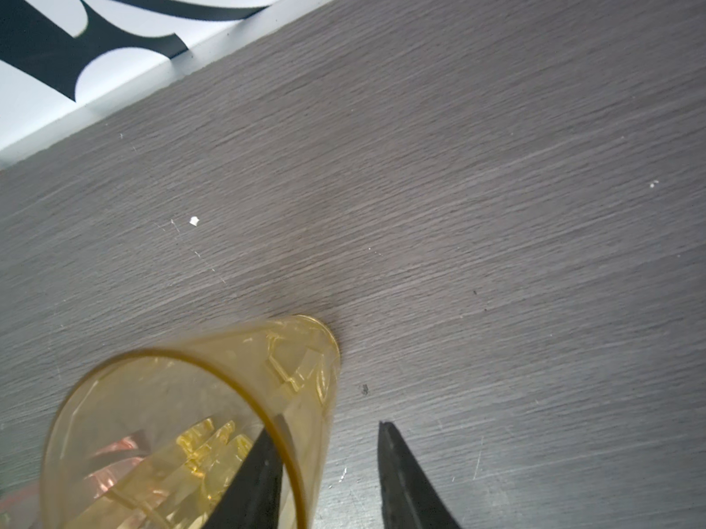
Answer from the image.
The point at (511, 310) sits 203 millimetres from the camera.
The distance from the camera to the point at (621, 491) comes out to 192 millimetres.
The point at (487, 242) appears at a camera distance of 206 millimetres.
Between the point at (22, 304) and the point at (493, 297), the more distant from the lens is the point at (22, 304).
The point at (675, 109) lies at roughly 194 millimetres from the camera.
